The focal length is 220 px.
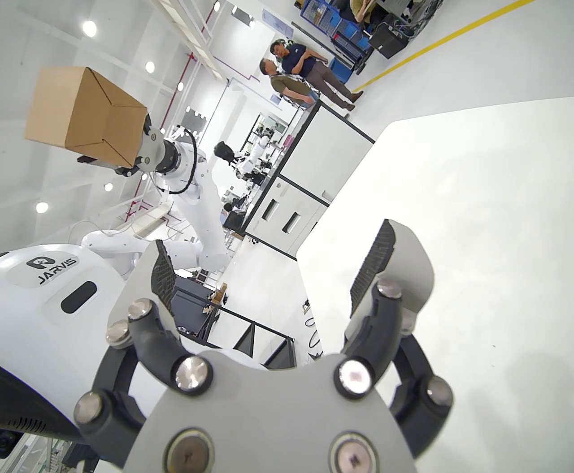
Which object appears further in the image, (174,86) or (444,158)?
(174,86)

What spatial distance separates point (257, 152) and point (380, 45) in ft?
7.75

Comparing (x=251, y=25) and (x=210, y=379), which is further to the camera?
(x=251, y=25)

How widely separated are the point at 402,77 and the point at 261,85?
3.97 metres

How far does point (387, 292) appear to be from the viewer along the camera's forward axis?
77 millimetres

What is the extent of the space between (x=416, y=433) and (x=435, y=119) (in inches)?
26.28

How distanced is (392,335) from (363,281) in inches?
1.17

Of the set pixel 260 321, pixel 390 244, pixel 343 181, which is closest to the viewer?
pixel 390 244

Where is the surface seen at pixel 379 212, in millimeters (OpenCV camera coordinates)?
(252, -35, 543)

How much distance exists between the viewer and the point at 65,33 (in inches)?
96.93

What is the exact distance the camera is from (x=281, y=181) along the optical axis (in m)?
1.06

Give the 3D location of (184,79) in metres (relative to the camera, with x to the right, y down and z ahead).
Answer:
(-2.338, -3.624, 5.225)

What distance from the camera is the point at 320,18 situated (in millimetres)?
3514

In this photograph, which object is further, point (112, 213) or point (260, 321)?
point (112, 213)

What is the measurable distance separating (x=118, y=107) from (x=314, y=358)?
5.203 ft

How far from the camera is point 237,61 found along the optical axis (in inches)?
204.17

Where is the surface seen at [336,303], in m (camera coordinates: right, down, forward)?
(0.135, 0.183, 0.513)

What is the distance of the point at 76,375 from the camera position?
269 mm

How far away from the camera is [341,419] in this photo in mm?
50

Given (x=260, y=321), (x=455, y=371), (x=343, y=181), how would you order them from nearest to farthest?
(x=455, y=371) → (x=343, y=181) → (x=260, y=321)

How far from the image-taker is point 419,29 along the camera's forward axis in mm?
2411

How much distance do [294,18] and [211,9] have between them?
2145mm

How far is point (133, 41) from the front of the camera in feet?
11.41
